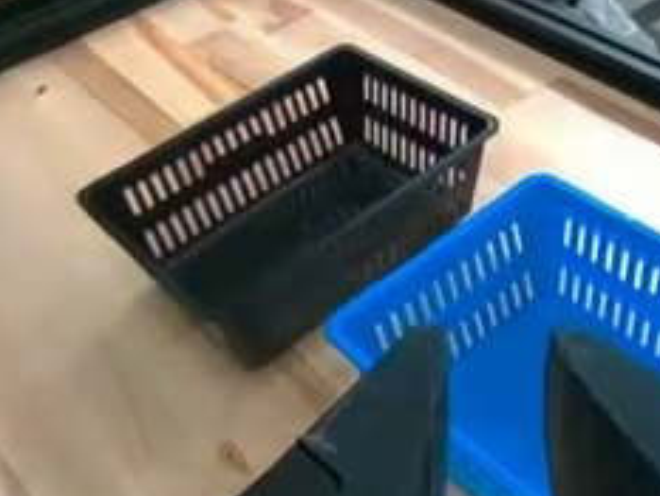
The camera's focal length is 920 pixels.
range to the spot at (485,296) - 36.3 cm
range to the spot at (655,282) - 32.9 cm
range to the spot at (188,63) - 58.7 cm
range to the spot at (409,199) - 38.5 cm
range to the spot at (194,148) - 44.0 cm
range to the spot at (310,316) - 39.2 cm
